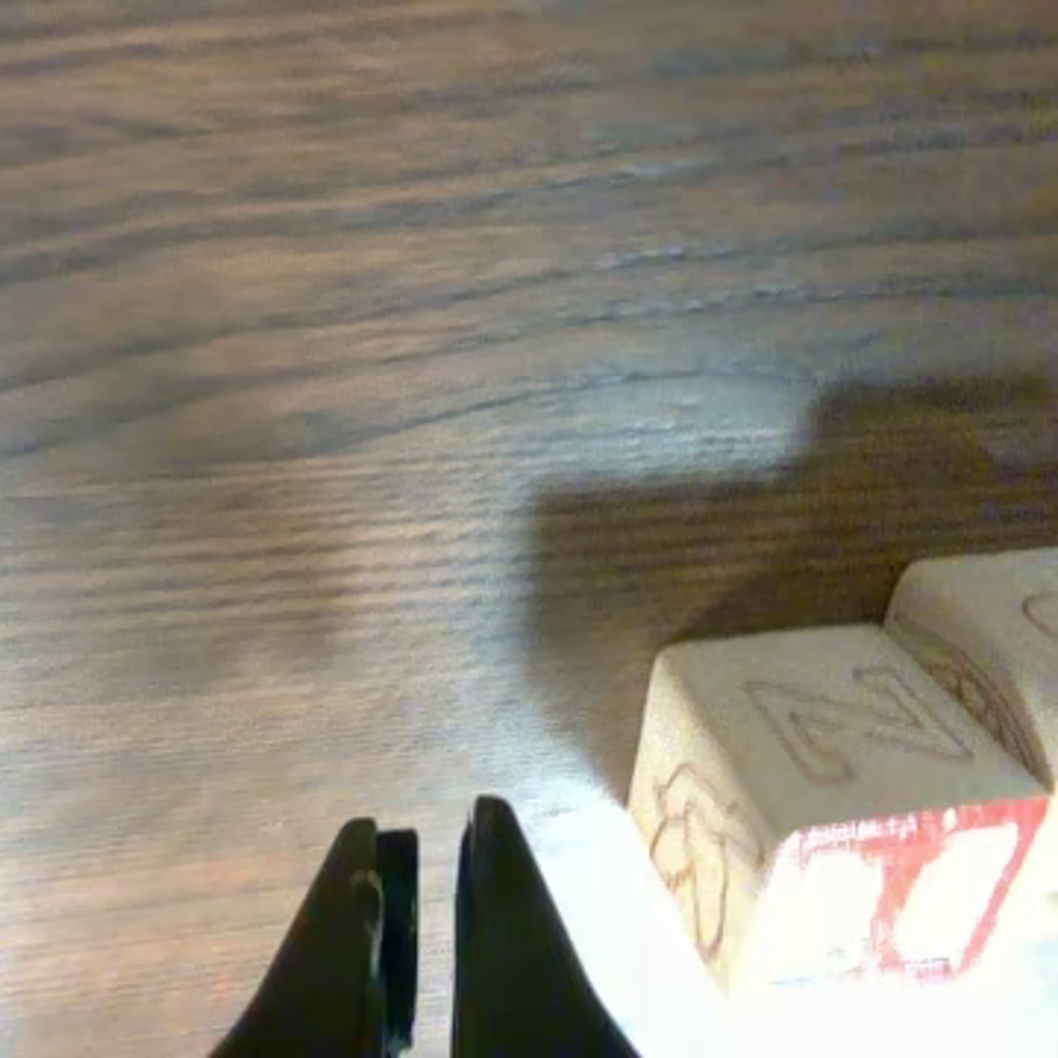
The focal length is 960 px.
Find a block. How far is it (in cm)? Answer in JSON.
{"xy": [833, 806], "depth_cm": 9.1}
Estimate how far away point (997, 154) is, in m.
0.090
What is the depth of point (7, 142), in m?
0.076
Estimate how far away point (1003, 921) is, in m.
0.100
